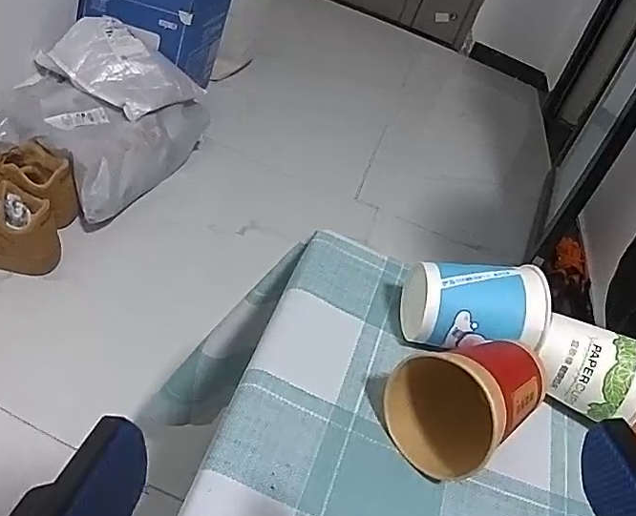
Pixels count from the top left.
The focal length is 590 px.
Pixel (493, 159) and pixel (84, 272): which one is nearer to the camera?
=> pixel (84, 272)
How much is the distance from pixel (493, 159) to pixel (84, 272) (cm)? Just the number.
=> 115.9
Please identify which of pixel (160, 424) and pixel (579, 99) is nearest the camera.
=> pixel (160, 424)
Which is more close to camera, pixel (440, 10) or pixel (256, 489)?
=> pixel (256, 489)
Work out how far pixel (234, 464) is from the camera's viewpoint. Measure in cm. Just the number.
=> 26.4
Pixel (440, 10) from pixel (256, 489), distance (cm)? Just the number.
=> 228.3
